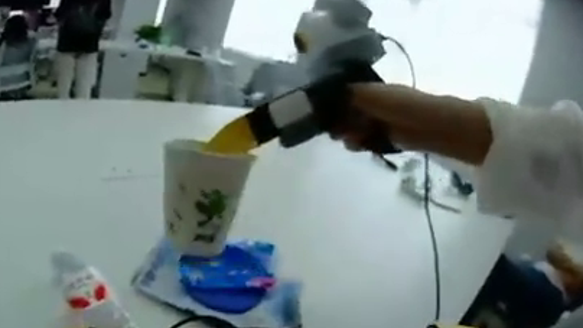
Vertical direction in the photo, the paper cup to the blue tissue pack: down.
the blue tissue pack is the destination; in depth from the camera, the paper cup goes farther
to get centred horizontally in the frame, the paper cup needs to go right.
